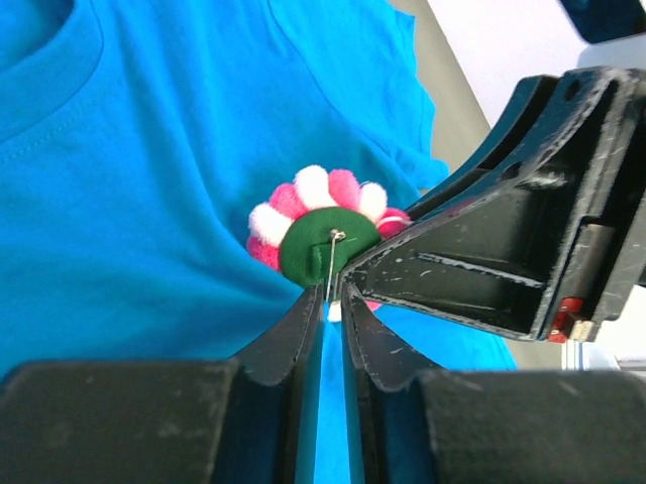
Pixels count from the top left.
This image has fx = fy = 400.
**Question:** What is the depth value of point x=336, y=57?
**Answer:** Roughly 243 mm.

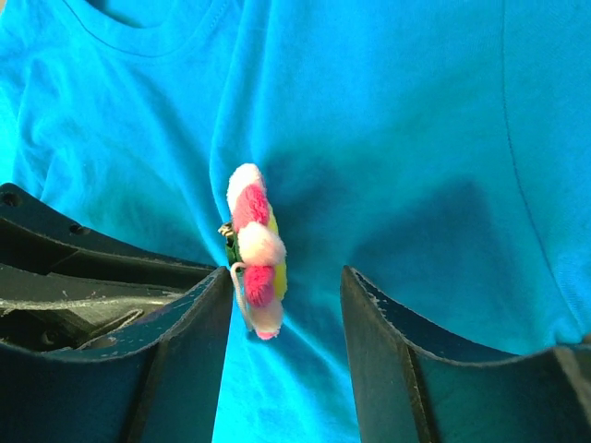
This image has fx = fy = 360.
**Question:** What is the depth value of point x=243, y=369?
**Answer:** Roughly 203 mm.

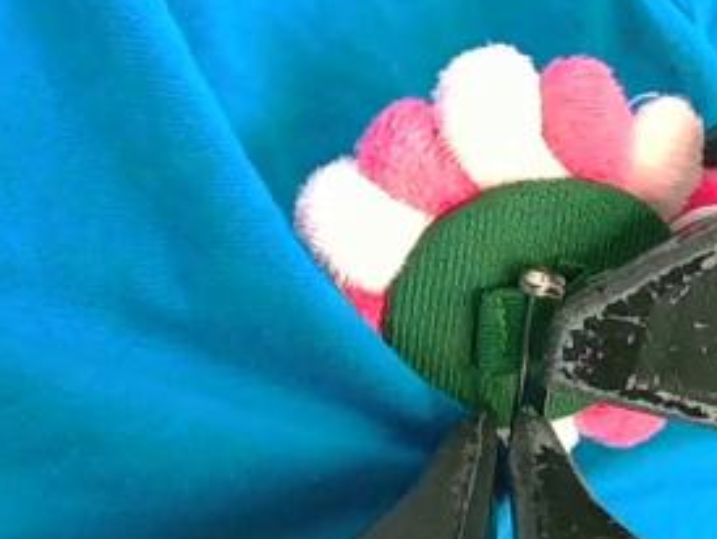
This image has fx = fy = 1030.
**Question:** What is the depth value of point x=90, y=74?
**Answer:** Roughly 136 mm.

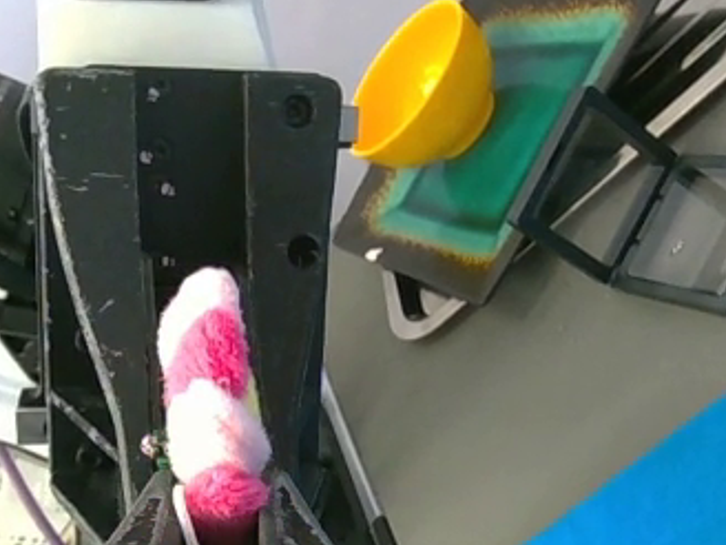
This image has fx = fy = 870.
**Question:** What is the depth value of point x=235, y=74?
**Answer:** Roughly 198 mm.

